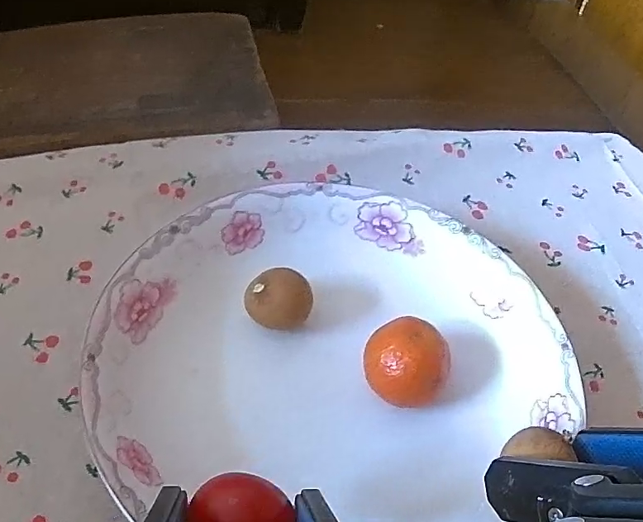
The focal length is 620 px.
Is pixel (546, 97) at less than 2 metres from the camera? Yes
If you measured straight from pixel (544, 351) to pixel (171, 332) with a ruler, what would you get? About 0.148 metres
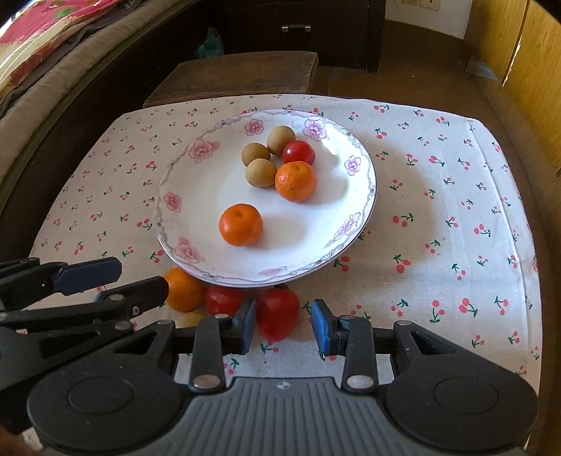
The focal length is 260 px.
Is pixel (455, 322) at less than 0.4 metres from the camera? Yes
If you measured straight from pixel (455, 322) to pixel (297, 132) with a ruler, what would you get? About 0.222 metres
